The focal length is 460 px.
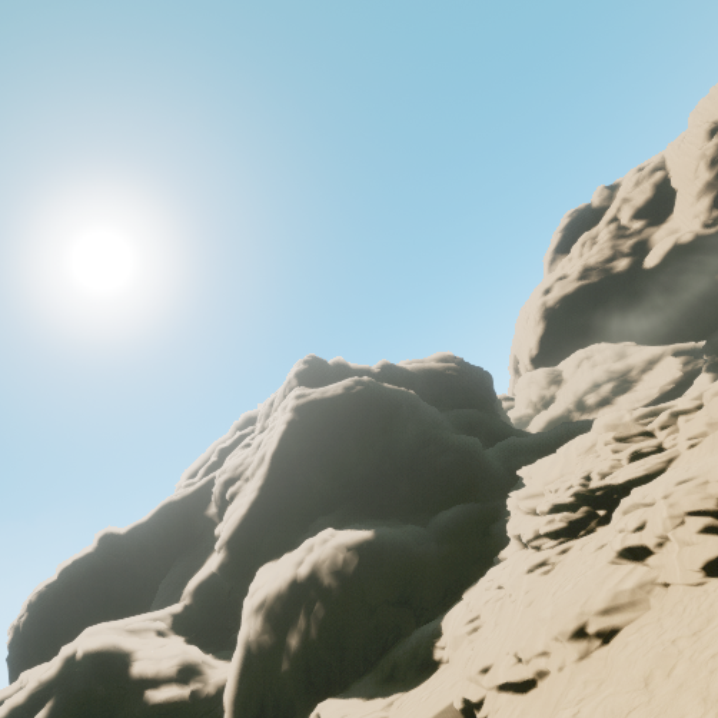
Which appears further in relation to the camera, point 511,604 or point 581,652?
point 511,604

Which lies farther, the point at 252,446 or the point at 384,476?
the point at 252,446

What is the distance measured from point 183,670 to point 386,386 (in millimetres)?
29404

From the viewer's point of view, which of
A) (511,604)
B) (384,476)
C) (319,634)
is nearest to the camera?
(511,604)

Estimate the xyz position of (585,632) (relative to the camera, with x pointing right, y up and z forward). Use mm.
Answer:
(5626, -6887, 11743)

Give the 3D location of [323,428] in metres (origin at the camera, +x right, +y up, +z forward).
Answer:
(-3.34, -6.58, 42.20)

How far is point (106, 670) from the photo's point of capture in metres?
22.7

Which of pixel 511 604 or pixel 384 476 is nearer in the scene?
pixel 511 604

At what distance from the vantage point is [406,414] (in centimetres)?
4601

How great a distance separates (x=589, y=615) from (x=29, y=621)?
53.5 m

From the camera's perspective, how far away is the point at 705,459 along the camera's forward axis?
48.4 feet

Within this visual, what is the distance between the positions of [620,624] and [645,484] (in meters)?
7.27

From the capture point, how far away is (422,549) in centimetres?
2728

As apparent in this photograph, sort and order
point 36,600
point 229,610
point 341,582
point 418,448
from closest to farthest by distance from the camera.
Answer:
point 341,582
point 229,610
point 418,448
point 36,600

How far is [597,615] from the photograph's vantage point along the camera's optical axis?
11.9 metres

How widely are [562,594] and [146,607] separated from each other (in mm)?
45219

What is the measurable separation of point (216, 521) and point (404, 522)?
19.2 meters

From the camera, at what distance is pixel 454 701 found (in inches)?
576

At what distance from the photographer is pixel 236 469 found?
45330 millimetres

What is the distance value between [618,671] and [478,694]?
570cm

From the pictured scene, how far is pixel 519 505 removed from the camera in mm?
21930

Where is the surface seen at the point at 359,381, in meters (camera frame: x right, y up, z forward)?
(-0.05, -2.52, 47.82)

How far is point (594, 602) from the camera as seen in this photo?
12265 millimetres
